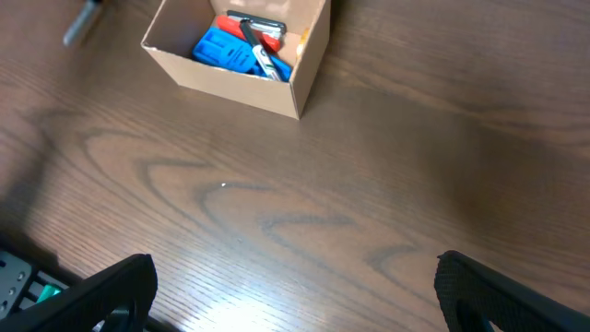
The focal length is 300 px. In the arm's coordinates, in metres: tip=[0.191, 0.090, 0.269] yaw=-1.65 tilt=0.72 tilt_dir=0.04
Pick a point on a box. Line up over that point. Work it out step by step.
Box: pixel (182, 21)
Spot straight below the gripper: (316, 257)
Gap right in the image ≈ -0.174 m
Gap up in the image ≈ 0.306 m
Image right, in the arm's axes = (cos(yaw), sin(yaw)) = (cos(-1.65), sin(-1.65)) = (-0.079, -0.997)
Image up, in the arm's axes = (-sin(yaw), cos(yaw)) = (0.997, -0.079)
Move = gap right × image right + gap up × image up = -0.174 × (-0.079, -0.997) + 0.306 × (0.997, -0.079) = (0.319, 0.149) m
Goal = tip + move = (0.191, 0.090) + (0.319, 0.149) = (0.510, 0.239) m
Length of the move = √(0.319² + 0.149²) = 0.352 m
Lined up to begin with (within 0.02 m)? 0.352 ≥ 0.02, so no
